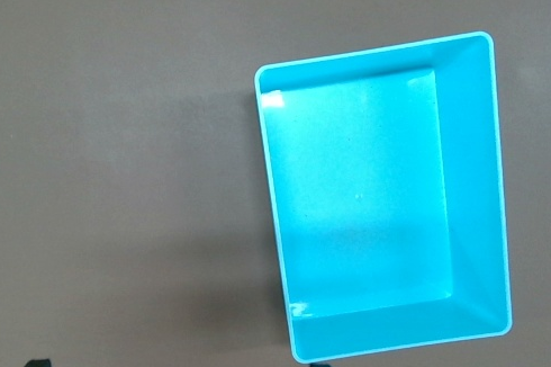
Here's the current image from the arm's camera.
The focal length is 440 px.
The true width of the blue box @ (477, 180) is 10 inches.
